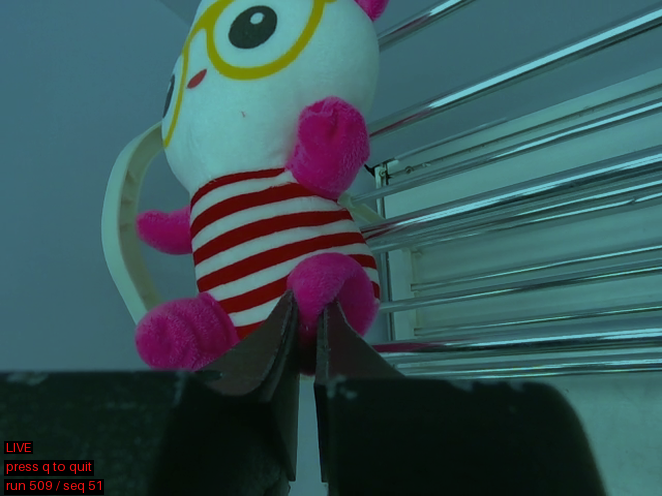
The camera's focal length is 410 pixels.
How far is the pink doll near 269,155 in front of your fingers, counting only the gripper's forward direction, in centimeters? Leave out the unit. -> 3.8
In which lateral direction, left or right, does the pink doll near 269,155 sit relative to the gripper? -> left
